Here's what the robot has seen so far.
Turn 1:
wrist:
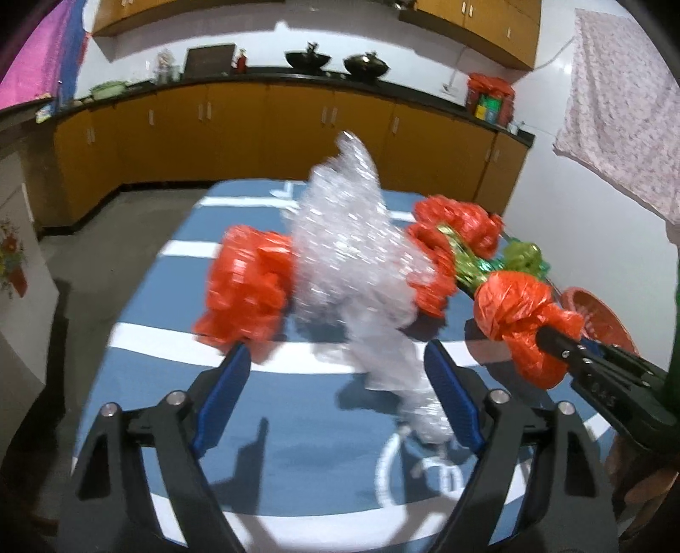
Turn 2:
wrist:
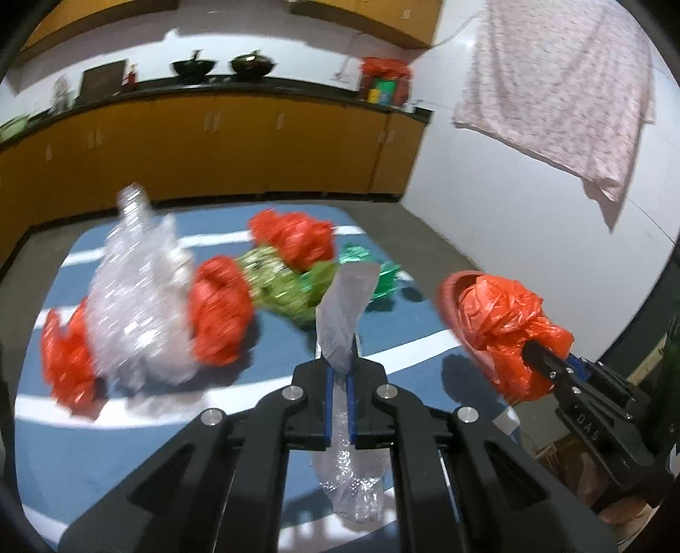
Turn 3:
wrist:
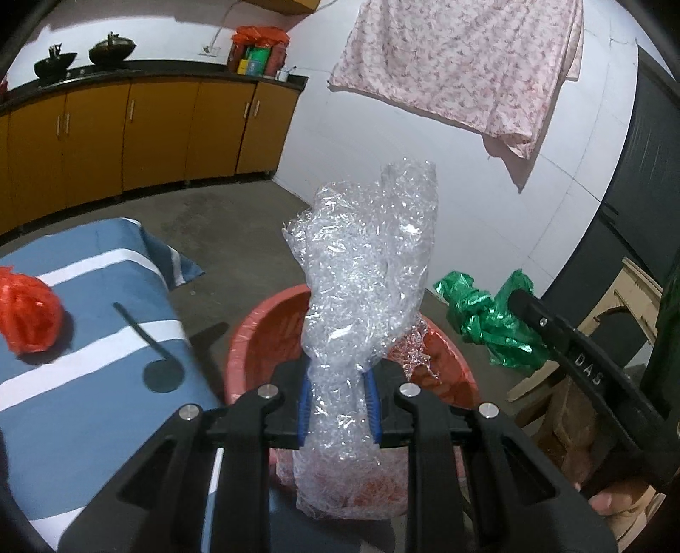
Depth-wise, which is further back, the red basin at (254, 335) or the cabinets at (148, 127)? The cabinets is the more distant one.
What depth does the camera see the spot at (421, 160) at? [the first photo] About 1.6 m.
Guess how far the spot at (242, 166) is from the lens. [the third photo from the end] Its depth is about 1.5 m.
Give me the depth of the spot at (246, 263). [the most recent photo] 1.1 m or so.
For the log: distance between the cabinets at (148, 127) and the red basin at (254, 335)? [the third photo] Just about 1.5 m.
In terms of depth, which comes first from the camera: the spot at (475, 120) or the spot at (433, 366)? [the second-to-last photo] The closer one is the spot at (433, 366).
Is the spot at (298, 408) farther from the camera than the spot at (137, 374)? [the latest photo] No.
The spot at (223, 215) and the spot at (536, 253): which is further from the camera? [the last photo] That would be the spot at (223, 215).
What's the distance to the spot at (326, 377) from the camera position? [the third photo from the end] The depth is 0.2 m.
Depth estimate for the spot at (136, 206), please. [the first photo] Around 1.3 m.
